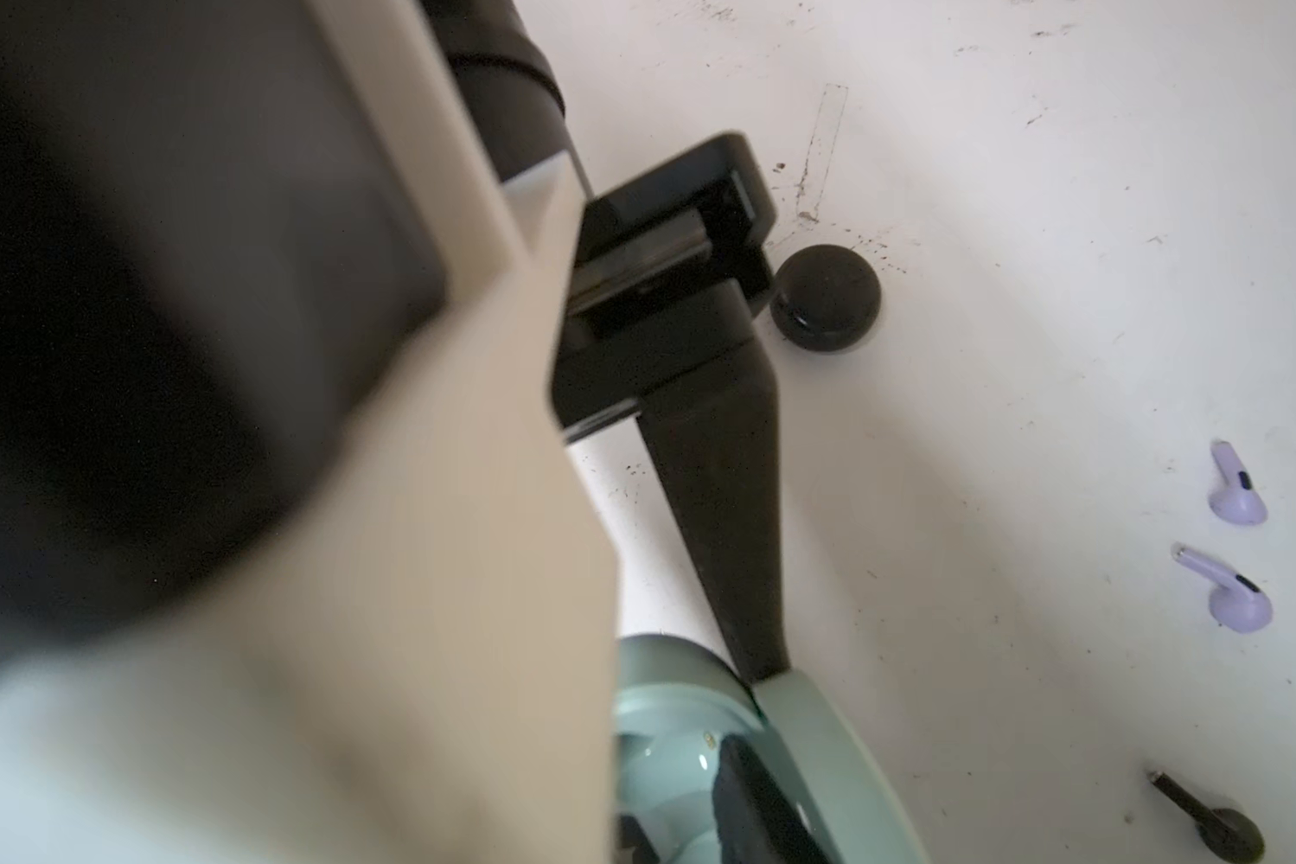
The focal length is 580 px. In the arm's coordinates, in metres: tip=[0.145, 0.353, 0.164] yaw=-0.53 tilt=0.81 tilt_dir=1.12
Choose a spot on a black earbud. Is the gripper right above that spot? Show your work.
Black earbud: at (1215, 826)
Where the gripper would land: (620, 707)
Offset right in the image ~ 0.208 m
Offset up in the image ~ -0.036 m
Image right, in the arm's axes = (cos(yaw), sin(yaw)) = (cos(-0.53), sin(-0.53)) = (0.863, -0.506)
Image up, in the arm's axes = (-sin(yaw), cos(yaw)) = (0.506, 0.863)
Move = offset right * image right + offset up * image up = 0.208 * (0.863, -0.506) + (-0.036) * (0.506, 0.863) = (0.161, -0.136) m
Target = tip + move = (0.145, 0.353) + (0.161, -0.136) = (0.306, 0.217) m
Length of the move = sqrt(0.161**2 + (-0.136)**2) = 0.211 m
Lined up (within 0.02 m)? 0.211 >= 0.02, so no
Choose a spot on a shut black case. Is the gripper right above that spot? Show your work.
Shut black case: at (824, 297)
Where the gripper would land: (620, 707)
Offset right in the image ~ 0.097 m
Offset up in the image ~ 0.162 m
Image right, in the arm's axes = (cos(yaw), sin(yaw)) = (cos(-0.53), sin(-0.53)) = (0.863, -0.506)
Image up, in the arm's axes = (-sin(yaw), cos(yaw)) = (0.506, 0.863)
Move = offset right * image right + offset up * image up = 0.097 * (0.863, -0.506) + 0.162 * (0.506, 0.863) = (0.166, 0.091) m
Target = tip + move = (0.145, 0.353) + (0.166, 0.091) = (0.311, 0.444) m
Length of the move = sqrt(0.166**2 + 0.091**2) = 0.189 m
Lined up (within 0.02 m)? 0.189 >= 0.02, so no
